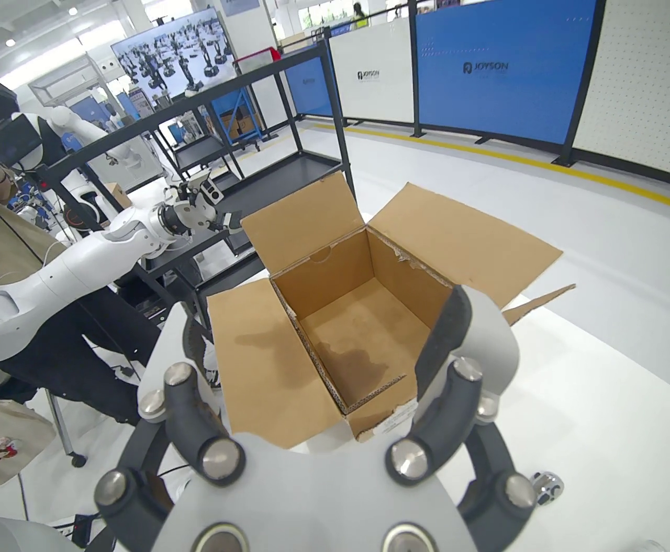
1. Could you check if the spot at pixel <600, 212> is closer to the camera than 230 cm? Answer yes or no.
yes
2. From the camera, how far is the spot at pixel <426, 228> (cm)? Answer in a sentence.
The photo places the spot at pixel <426, 228> at a depth of 43.5 cm.
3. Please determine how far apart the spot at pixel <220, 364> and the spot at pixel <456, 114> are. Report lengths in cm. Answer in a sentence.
The direct distance between the spot at pixel <220, 364> and the spot at pixel <456, 114> works out to 270.7 cm.
